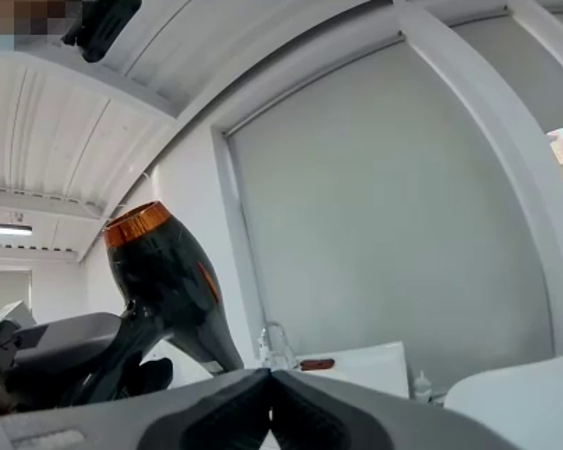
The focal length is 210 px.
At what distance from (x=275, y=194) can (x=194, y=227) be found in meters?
0.66

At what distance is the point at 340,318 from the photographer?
1.07 m

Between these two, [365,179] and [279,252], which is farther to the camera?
[279,252]

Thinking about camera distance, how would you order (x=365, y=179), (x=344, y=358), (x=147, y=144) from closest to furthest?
(x=344, y=358) < (x=365, y=179) < (x=147, y=144)

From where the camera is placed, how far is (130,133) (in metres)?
1.77

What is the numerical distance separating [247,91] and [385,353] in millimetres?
1935

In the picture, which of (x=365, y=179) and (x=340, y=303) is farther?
(x=365, y=179)

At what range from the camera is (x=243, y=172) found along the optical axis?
5.425 feet

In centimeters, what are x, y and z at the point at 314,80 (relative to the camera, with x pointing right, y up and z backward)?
(25.9, 112.0, -152.5)

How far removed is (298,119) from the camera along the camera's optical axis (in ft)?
4.97

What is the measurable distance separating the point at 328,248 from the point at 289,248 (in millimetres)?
250

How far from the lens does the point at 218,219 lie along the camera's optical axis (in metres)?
1.43

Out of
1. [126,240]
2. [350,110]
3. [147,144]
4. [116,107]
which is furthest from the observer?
[147,144]

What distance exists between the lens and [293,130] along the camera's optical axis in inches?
59.65

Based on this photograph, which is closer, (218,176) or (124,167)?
(218,176)

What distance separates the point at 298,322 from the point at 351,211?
726mm

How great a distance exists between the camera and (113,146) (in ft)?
5.92

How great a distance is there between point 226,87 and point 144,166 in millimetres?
1160

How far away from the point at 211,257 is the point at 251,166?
752 mm

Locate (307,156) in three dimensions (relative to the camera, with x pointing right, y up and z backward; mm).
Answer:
(171, 455, -1409)

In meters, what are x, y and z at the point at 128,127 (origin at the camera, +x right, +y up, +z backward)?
(-1.419, 1.002, -1.710)

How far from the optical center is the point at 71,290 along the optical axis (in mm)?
2756

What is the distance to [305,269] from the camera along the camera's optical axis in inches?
48.67
